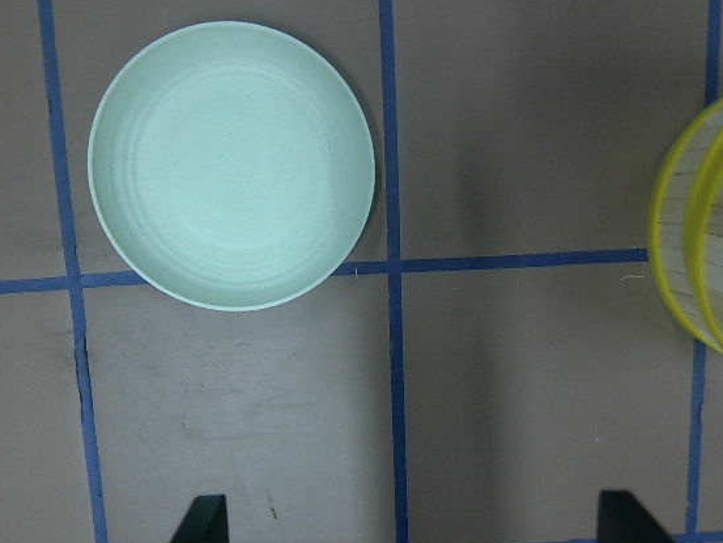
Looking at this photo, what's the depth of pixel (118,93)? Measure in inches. 16.7 inches.
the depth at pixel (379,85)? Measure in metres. I'd estimate 0.449 metres.
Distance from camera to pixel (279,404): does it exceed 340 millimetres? yes
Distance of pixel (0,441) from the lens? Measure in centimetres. Roughly 47.4 centimetres from the viewpoint.
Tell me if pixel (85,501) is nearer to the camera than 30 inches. yes
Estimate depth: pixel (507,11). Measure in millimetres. That's 446 millimetres.
